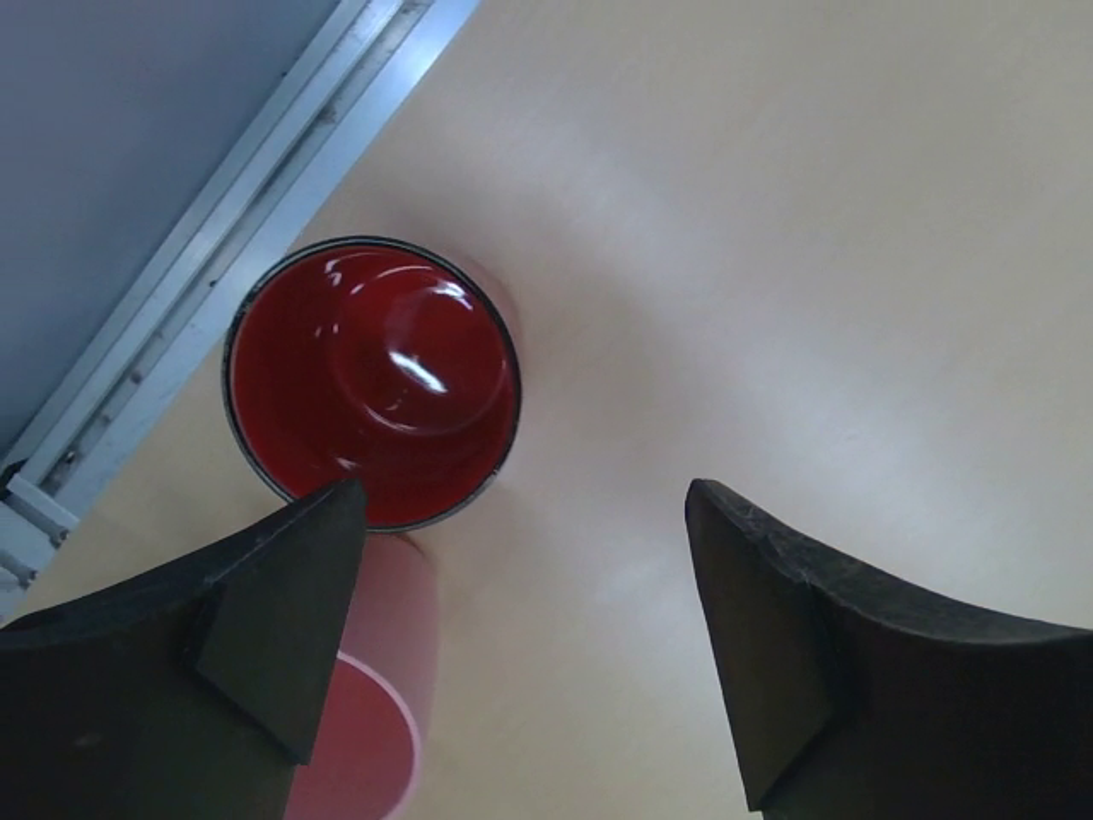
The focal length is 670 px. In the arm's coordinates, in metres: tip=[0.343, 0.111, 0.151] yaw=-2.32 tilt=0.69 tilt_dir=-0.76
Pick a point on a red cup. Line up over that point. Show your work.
Red cup: pixel (373, 368)
Going straight down, the gripper lands at: (535, 394)
Error right in the picture ≈ -0.067 m
Error up in the picture ≈ 0.013 m
Picture right, in the arm's axes = (cos(yaw), sin(yaw)) = (cos(-2.32), sin(-2.32)) = (-0.681, -0.732)
Picture up, in the arm's axes = (-sin(yaw), cos(yaw)) = (0.732, -0.681)
Move = error right × picture right + error up × picture up = -0.067 × (-0.681, -0.732) + 0.013 × (0.732, -0.681) = (0.055, 0.040) m
Target = tip + move = (0.343, 0.111) + (0.055, 0.040) = (0.398, 0.151) m
Length of the move = √(0.055² + 0.040²) = 0.068 m
Lined up before the move (within 0.02 m)? 0.068 ≥ 0.02, so no
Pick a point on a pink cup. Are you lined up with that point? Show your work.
Pink cup: pixel (362, 776)
Going straight down, the gripper lands at: (535, 394)
Error right in the picture ≈ -0.059 m
Error up in the picture ≈ -0.116 m
Picture right, in the arm's axes = (cos(yaw), sin(yaw)) = (cos(-2.32), sin(-2.32)) = (-0.681, -0.732)
Picture up, in the arm's axes = (-sin(yaw), cos(yaw)) = (0.732, -0.681)
Move = error right × picture right + error up × picture up = -0.059 × (-0.681, -0.732) + (-0.116) × (0.732, -0.681) = (-0.045, 0.122) m
Target = tip + move = (0.343, 0.111) + (-0.045, 0.122) = (0.298, 0.233) m
Length of the move = √((-0.045)² + 0.122²) = 0.130 m
Lined up (within 0.02 m)? 0.130 ≥ 0.02, so no
